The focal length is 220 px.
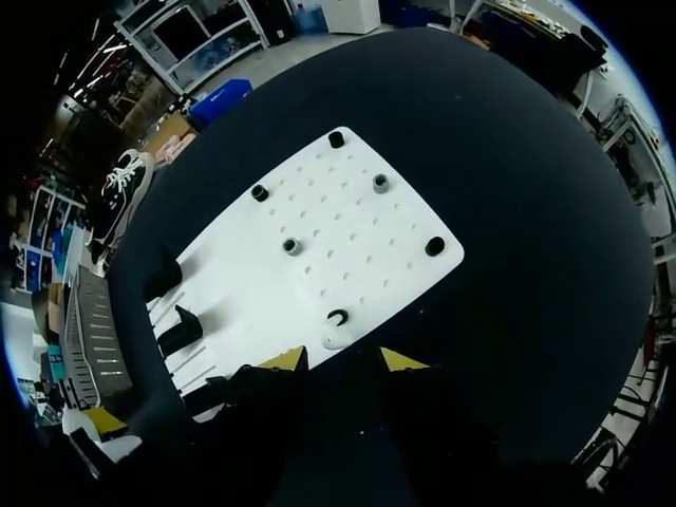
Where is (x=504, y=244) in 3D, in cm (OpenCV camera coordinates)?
(12.8, -1.6, 14.3)

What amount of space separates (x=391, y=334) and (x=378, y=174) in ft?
0.370

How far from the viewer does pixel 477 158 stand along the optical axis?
0.159m

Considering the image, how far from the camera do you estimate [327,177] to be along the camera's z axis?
171mm

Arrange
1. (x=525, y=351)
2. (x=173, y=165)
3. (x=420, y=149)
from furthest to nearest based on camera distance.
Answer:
(x=173, y=165) → (x=420, y=149) → (x=525, y=351)

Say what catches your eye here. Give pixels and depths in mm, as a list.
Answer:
- board [349,226]: 160 mm
- single white earbud [336,338]: 147 mm

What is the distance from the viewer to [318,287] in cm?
15.6

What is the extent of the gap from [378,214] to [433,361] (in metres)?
0.114

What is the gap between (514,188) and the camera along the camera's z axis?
148mm

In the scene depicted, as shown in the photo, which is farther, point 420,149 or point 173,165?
point 173,165

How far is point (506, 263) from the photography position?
14.0 centimetres

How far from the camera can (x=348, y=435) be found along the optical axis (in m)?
0.138

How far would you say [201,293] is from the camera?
174mm

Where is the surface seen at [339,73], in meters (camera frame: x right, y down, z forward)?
(-0.004, -0.251, 0.211)

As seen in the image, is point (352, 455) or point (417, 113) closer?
point (352, 455)

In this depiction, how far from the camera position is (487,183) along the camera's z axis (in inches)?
6.04

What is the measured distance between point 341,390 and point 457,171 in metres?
0.199

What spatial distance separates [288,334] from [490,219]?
18.1cm
